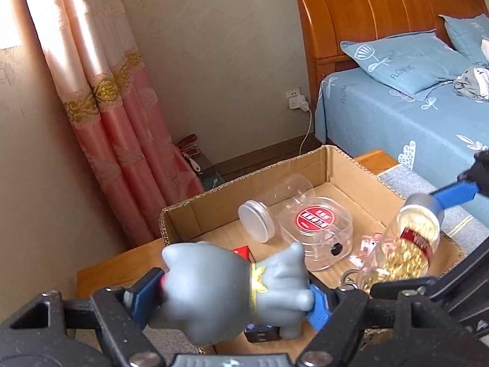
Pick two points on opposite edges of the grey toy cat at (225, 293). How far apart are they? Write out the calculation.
Actual size ≈ 6.2 cm
Edges: (163, 294), (312, 293)
Size in pixels = √((312 - 163)² + (294 - 293)²) = 149 px
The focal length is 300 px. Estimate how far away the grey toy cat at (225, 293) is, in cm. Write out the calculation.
Depth = focal length × actual size / size in pixels = 300 × 6.2 / 149 = 12.5 cm
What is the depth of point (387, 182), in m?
0.415
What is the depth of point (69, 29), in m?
0.409
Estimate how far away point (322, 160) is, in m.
0.403
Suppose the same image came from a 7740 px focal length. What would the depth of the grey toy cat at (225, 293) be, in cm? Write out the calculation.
Depth = focal length × actual size / size in pixels = 7740 × 6.2 / 149 = 322.1 cm
